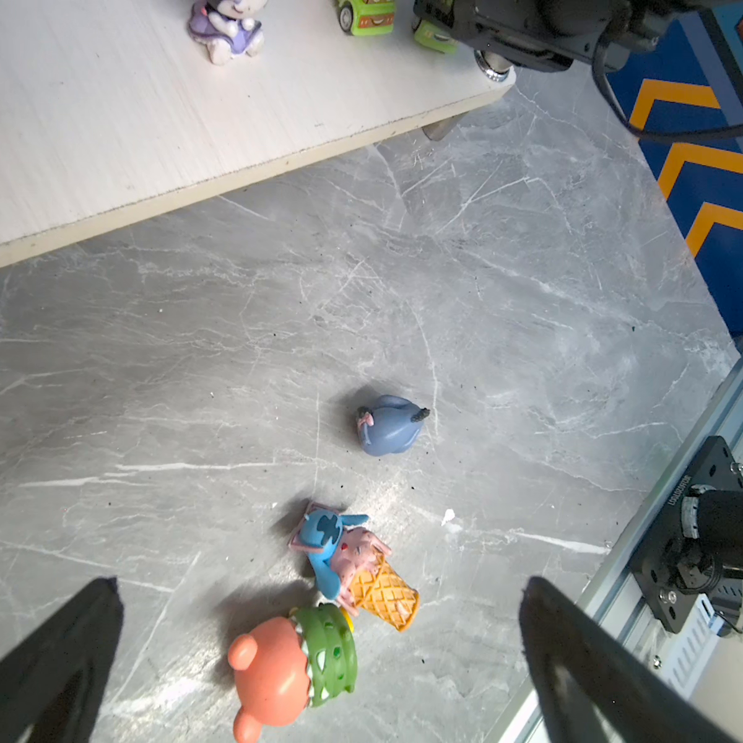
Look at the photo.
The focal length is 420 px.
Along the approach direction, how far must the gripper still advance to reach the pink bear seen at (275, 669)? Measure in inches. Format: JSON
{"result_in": 2.1}
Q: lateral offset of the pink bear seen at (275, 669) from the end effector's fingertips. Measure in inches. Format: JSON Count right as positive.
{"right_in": -0.7}
